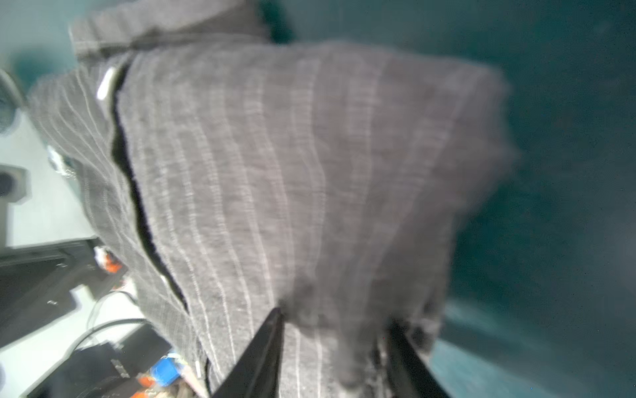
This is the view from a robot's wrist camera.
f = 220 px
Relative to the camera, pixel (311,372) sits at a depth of 0.093 metres.
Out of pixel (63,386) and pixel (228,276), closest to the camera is pixel (228,276).
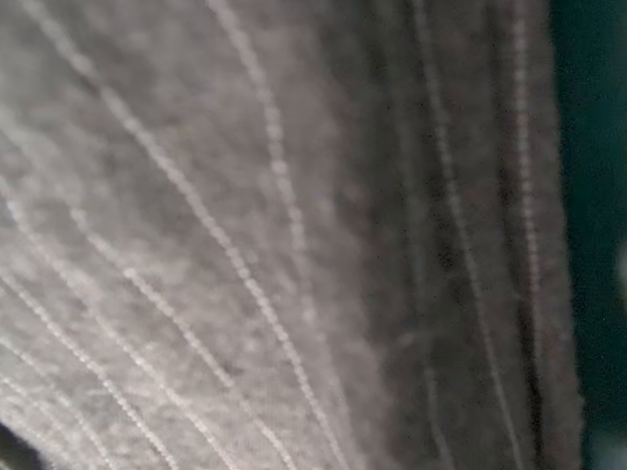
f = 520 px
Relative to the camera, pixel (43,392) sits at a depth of 0.110 metres.
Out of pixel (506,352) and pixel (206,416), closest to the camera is pixel (506,352).
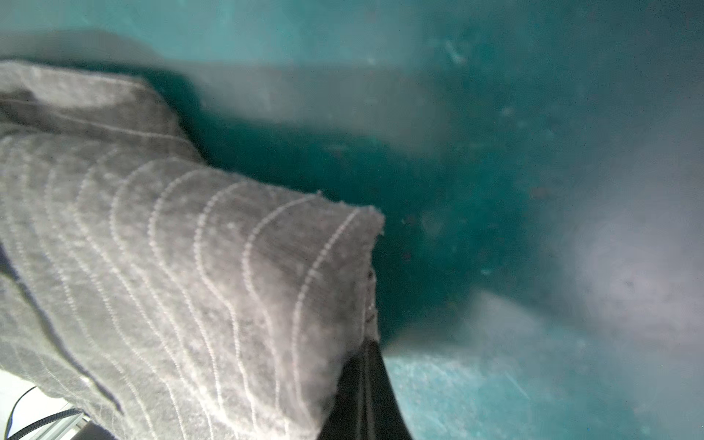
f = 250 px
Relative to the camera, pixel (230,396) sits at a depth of 0.102 metres.
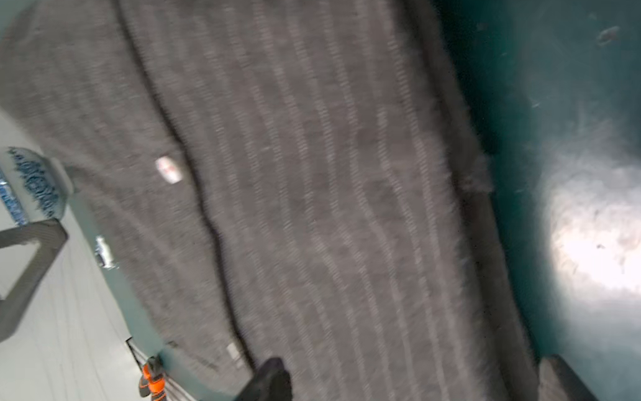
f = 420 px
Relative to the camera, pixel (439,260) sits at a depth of 0.137 metres.
